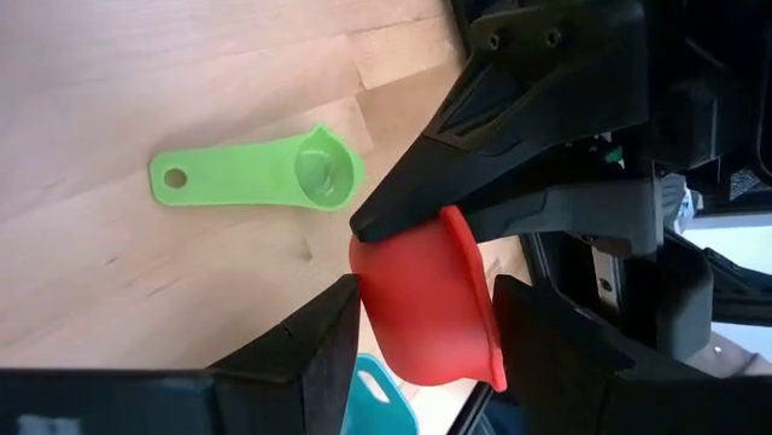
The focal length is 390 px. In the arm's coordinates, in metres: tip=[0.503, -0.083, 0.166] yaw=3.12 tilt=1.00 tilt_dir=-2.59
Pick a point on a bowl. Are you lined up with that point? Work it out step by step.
Bowl: pixel (421, 307)
Going straight down, the gripper lands at: (425, 290)
Error right in the image ≈ -0.004 m
Error up in the image ≈ -0.005 m
Image right, in the arm's axes = (cos(yaw), sin(yaw)) = (cos(3.12), sin(3.12)) = (-1.000, 0.022)
Image up, in the arm's axes = (-sin(yaw), cos(yaw)) = (-0.022, -1.000)
Move = error right × image right + error up × image up = -0.004 × (-1.000, 0.022) + (-0.005) × (-0.022, -1.000) = (0.004, 0.005) m
Goal = tip + move = (0.503, -0.083) + (0.004, 0.005) = (0.507, -0.078) m
Length of the move = √(0.004² + 0.005²) = 0.006 m
Lined up (within 0.02 m)? 0.006 < 0.02, so yes
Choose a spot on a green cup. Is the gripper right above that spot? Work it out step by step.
Green cup: pixel (261, 179)
Going straight down, the gripper lands at: (425, 290)
Error right in the image ≈ 0.038 m (measured parallel to the ground, though from here the point appears left of the landing spot)
Error up in the image ≈ 0.059 m
Image right, in the arm's axes = (cos(yaw), sin(yaw)) = (cos(3.12), sin(3.12)) = (-1.000, 0.022)
Image up, in the arm's axes = (-sin(yaw), cos(yaw)) = (-0.022, -1.000)
Move = error right × image right + error up × image up = 0.038 × (-1.000, 0.022) + 0.059 × (-0.022, -1.000) = (-0.039, -0.058) m
Goal = tip + move = (0.503, -0.083) + (-0.039, -0.058) = (0.464, -0.141) m
Length of the move = √((-0.039)² + (-0.058)²) = 0.070 m
Lined up (within 0.02 m)? 0.070 ≥ 0.02, so no
